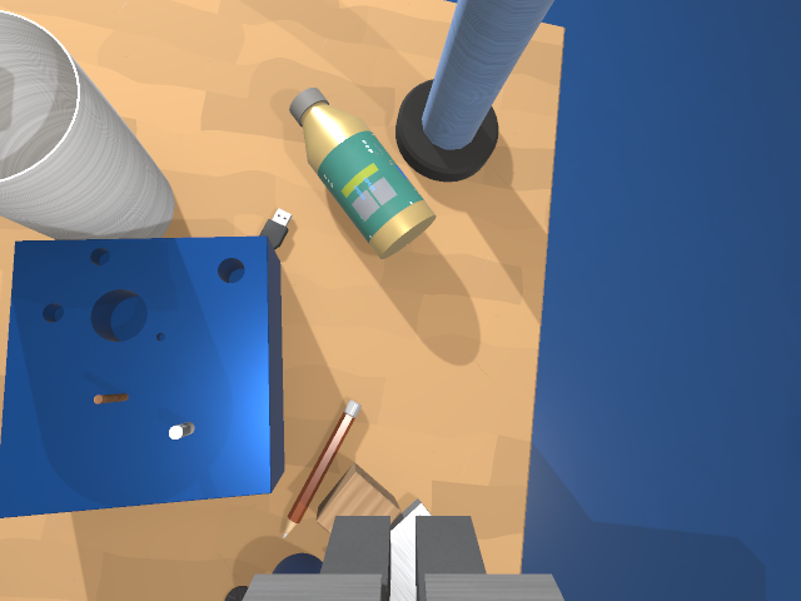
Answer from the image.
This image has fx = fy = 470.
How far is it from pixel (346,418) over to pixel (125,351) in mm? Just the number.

159

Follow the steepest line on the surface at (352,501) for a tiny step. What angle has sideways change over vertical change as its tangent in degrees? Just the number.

90

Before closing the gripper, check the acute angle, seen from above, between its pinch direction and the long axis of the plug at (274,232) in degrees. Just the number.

65

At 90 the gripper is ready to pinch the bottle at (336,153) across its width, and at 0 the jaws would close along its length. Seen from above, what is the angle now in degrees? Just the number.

53

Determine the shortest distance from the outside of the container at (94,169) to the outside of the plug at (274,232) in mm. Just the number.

71

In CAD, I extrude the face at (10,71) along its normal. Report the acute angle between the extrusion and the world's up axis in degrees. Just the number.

89

